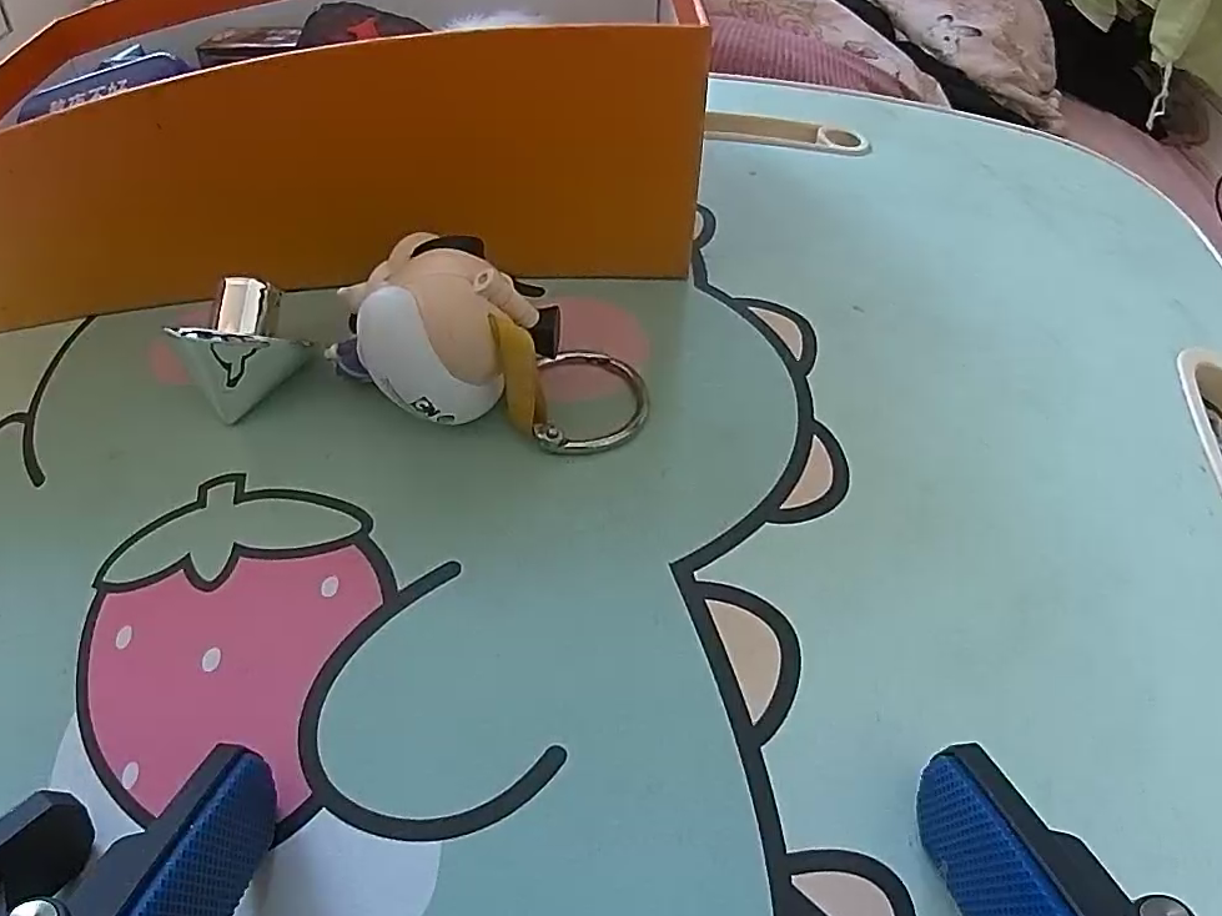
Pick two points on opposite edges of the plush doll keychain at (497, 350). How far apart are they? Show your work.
Actual size ≈ 2.9 cm
Edges: (438, 423), (537, 303)
Apparent size = sqrt((537 - 438)^2 + (423 - 303)^2) = 156 px
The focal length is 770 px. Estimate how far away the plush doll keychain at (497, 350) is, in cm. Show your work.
Depth = focal length * actual size / apparent size = 770 * 2.9 / 156 = 14.3 cm
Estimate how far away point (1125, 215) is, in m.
0.217
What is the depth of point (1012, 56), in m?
0.584
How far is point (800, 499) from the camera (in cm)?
14.3
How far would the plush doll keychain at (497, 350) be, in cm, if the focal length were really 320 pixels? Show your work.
Depth = focal length * actual size / apparent size = 320 * 2.9 / 156 = 5.9 cm
